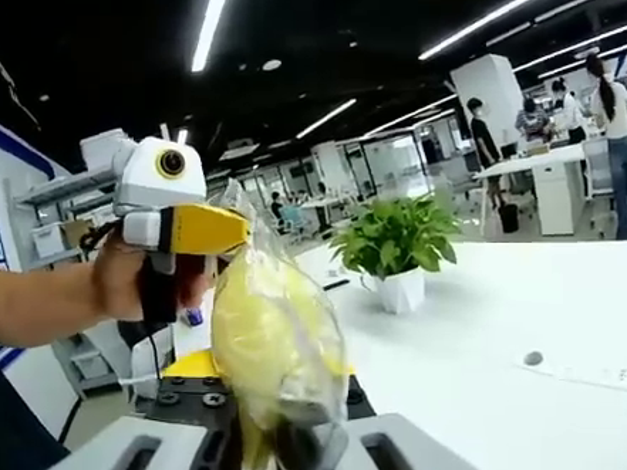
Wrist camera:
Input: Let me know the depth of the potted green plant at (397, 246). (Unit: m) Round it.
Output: ~0.75 m.
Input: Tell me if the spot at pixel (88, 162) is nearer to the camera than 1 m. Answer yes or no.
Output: No.
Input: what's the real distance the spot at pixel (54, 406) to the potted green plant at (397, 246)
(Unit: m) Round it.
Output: ~2.44 m.
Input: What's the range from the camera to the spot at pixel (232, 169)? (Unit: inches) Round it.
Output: ~223 in.
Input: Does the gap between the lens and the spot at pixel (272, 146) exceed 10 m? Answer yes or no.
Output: No.
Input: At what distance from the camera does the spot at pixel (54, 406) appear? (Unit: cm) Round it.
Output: ~129 cm.
